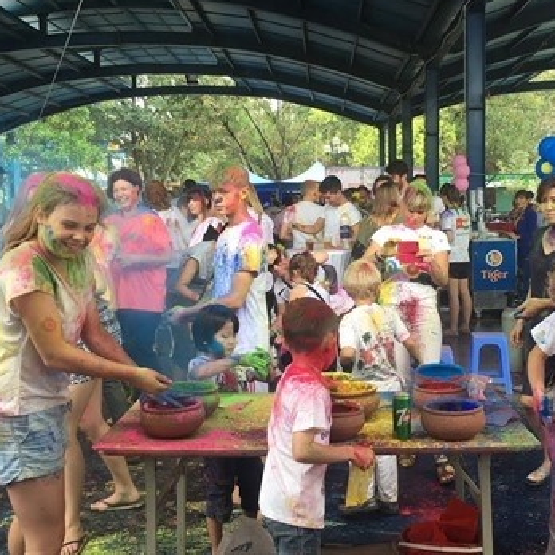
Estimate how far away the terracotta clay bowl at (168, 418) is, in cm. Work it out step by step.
Opposite edges: (139, 418), (205, 419)
Physical size ≈ 24.3 cm
Size in the image = sqrt((205 - 139)^2 + (419 - 418)^2) = 66 px
Focal length ≈ 800 px
Depth = focal length * physical size / size in the image = 800 * 24.3 / 66 = 294.5 cm
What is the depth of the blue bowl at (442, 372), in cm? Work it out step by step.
Opposite edges: (414, 370), (464, 372)
Physical size ≈ 22.4 cm
Size in the image = sqrt((464 - 414)^2 + (372 - 370)^2) = 50 px
Depth = focal length * physical size / size in the image = 800 * 22.4 / 50 = 358.4 cm
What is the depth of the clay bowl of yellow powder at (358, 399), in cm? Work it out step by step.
Opposite edges: (331, 388), (377, 409)
Physical size ≈ 20.4 cm
Size in the image = sqrt((377 - 331)^2 + (409 - 388)^2) = 51 px
Depth = focal length * physical size / size in the image = 800 * 20.4 / 51 = 320.0 cm
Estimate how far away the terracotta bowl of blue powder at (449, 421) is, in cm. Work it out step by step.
Opposite edges: (421, 419), (486, 419)
Physical size ≈ 24.0 cm
Size in the image = 486 - 421 = 65 px
Depth = focal length * physical size / size in the image = 800 * 24.0 / 65 = 295.4 cm
